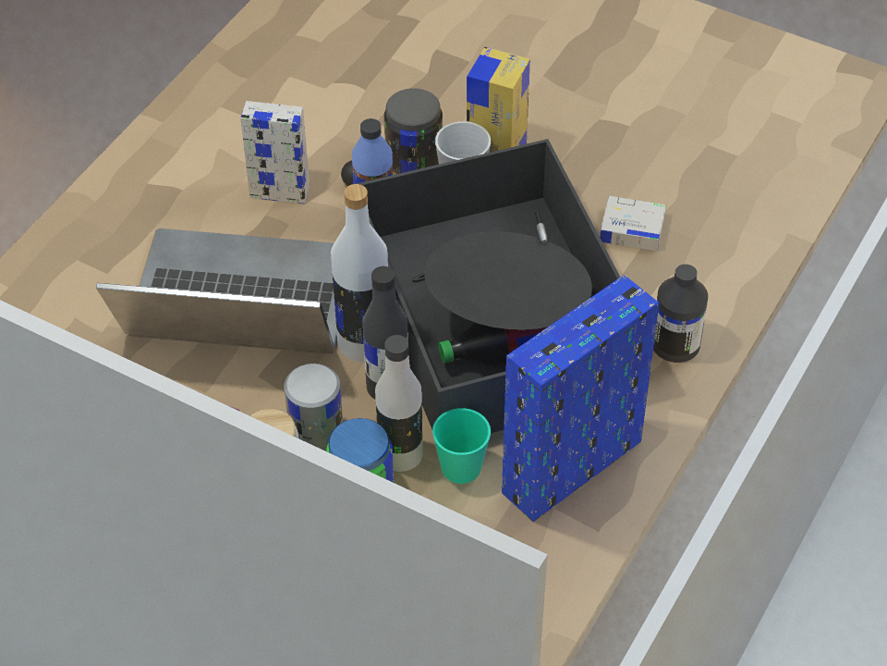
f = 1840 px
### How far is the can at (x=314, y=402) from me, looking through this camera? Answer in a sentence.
Seen from the camera, the can at (x=314, y=402) lies at a depth of 241 cm.

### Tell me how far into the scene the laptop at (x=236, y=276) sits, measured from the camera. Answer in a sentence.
The camera sees the laptop at (x=236, y=276) at a depth of 268 cm.

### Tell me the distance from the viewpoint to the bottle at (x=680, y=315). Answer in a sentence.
The bottle at (x=680, y=315) has a depth from the camera of 252 cm.

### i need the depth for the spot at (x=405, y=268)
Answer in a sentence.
The z-distance from the camera to the spot at (x=405, y=268) is 271 cm.

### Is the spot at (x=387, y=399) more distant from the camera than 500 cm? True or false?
false

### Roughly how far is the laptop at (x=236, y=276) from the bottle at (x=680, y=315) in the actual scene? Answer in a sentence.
The Euclidean distance from the laptop at (x=236, y=276) to the bottle at (x=680, y=315) measures 65 cm.

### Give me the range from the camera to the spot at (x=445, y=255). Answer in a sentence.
The spot at (x=445, y=255) is at a depth of 258 cm.

